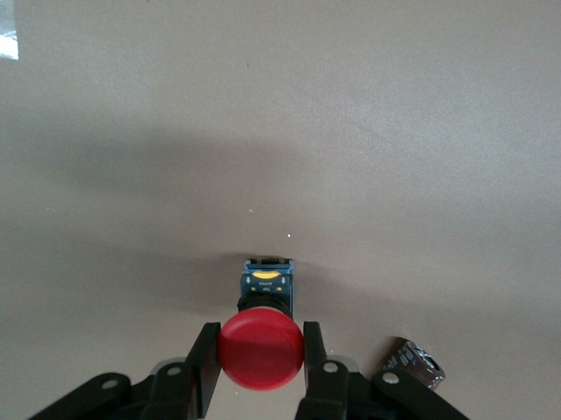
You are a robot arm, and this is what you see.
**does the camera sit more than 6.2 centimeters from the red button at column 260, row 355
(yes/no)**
yes

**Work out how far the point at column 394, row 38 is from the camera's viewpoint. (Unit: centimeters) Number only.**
18.9

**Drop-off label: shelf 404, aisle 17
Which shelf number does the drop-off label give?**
Shelf 404

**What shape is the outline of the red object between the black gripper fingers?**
Round

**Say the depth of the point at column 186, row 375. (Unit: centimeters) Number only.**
11.3

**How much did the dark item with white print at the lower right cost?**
The photo doesn't show its price, so I can't tell.

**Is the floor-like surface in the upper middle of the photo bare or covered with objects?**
Mostly bare

